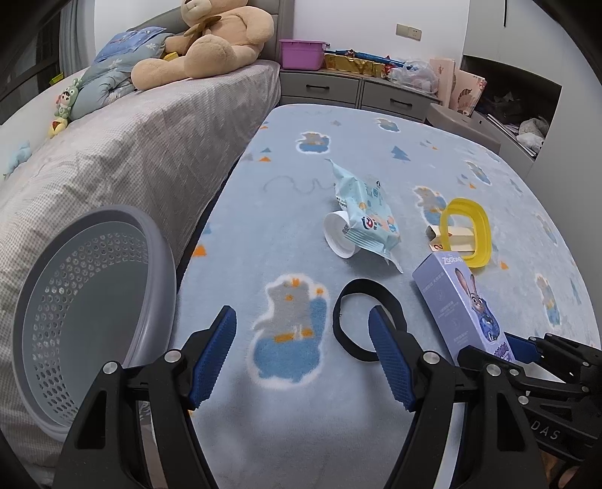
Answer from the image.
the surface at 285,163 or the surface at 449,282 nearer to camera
The surface at 449,282
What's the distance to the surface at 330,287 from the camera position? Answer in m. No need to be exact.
0.18 meters
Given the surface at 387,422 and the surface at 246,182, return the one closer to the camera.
The surface at 387,422
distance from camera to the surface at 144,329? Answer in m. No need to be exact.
0.12 meters
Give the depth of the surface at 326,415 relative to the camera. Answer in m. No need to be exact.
0.12 meters
